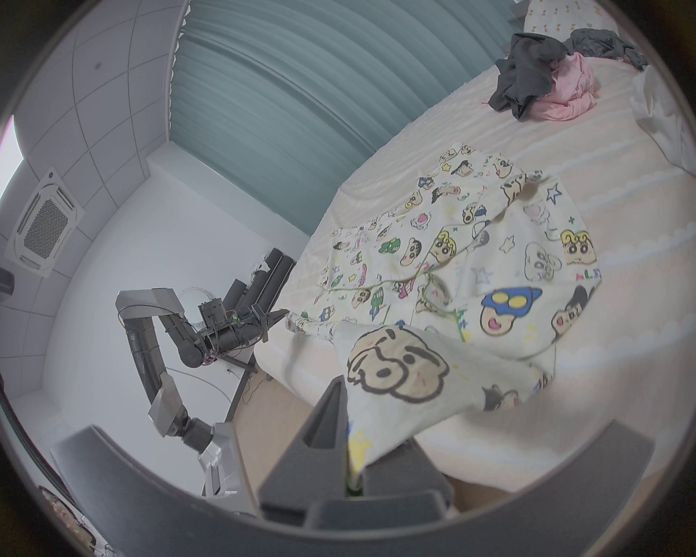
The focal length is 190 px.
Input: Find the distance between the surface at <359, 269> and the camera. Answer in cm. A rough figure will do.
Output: Roughly 41 centimeters
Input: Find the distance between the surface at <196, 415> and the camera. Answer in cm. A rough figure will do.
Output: Roughly 158 centimeters
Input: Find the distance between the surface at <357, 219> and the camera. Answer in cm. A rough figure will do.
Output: Roughly 65 centimeters
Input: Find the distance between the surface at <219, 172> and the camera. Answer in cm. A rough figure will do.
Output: Roughly 205 centimeters
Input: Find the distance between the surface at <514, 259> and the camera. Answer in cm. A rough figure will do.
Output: Roughly 15 centimeters
